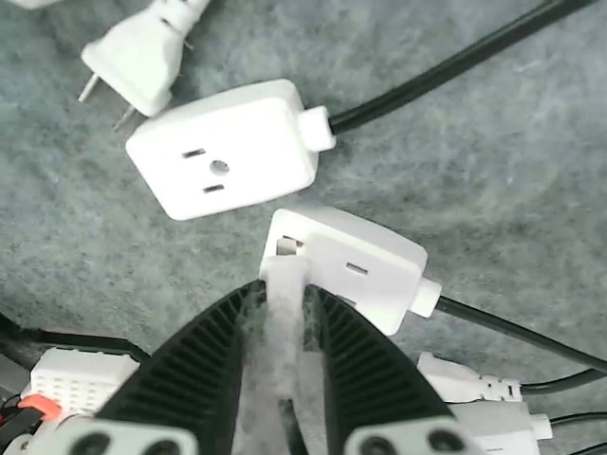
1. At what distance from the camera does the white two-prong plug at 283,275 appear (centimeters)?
12.6
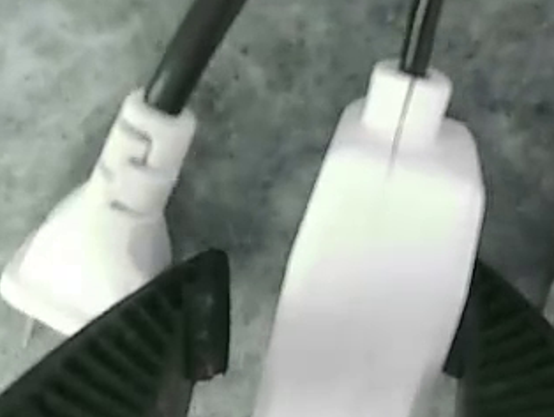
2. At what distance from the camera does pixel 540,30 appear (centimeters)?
11.0
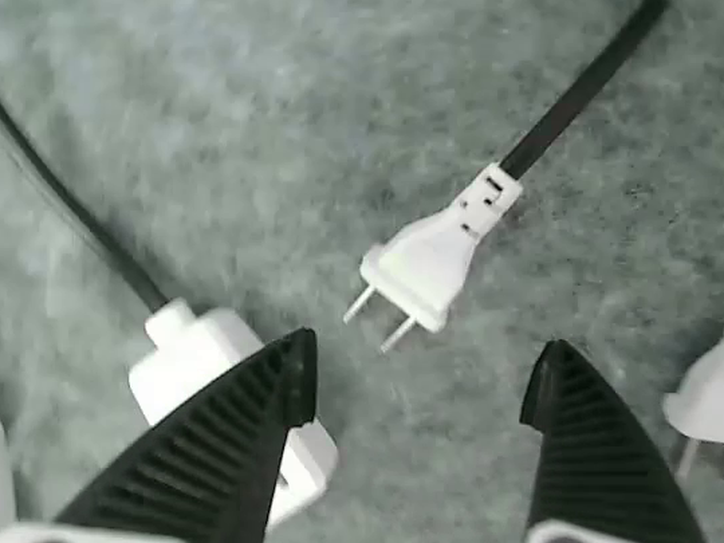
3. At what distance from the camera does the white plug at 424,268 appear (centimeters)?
14.4
